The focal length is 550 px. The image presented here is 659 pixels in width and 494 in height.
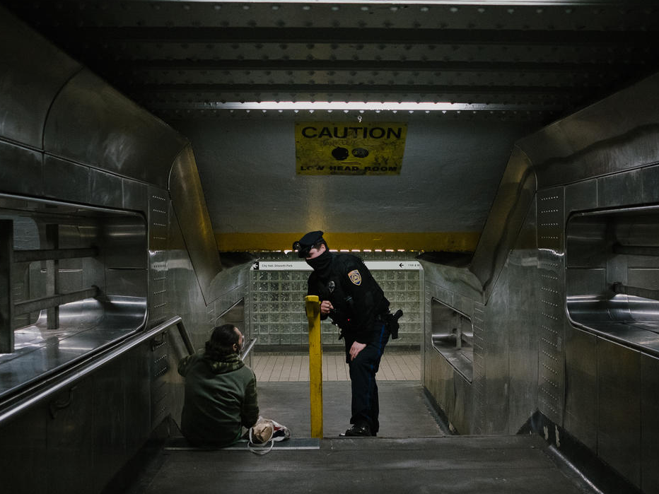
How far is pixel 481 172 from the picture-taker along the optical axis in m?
4.50

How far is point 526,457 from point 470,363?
277 centimetres

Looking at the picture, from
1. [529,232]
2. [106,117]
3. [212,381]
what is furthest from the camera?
[529,232]

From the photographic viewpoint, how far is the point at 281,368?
8604mm

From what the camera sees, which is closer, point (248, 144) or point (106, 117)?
point (106, 117)

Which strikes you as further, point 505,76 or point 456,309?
point 456,309

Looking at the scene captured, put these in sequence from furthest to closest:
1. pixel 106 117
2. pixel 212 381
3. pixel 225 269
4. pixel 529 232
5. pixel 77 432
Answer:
1. pixel 225 269
2. pixel 529 232
3. pixel 212 381
4. pixel 106 117
5. pixel 77 432

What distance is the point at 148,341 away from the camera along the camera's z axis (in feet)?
10.7

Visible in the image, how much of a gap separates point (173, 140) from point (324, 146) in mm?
1121

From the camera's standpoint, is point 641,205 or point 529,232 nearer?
point 641,205

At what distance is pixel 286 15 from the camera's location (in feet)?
7.57

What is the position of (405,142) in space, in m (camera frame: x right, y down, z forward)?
(0.57, -0.79, 4.17)

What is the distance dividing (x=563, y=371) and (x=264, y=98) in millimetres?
2473

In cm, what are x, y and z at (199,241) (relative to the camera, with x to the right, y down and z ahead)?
(-111, -5, 470)

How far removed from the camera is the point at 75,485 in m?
2.23

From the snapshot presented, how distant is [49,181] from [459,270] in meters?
4.18

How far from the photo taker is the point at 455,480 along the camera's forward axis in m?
2.88

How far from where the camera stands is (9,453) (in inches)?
69.4

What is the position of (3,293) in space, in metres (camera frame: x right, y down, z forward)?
(-1.47, 0.21, 2.45)

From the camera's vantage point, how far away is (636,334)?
2939mm

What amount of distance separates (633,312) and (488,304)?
1.46 metres

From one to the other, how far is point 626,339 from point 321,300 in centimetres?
225

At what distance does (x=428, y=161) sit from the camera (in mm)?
4367
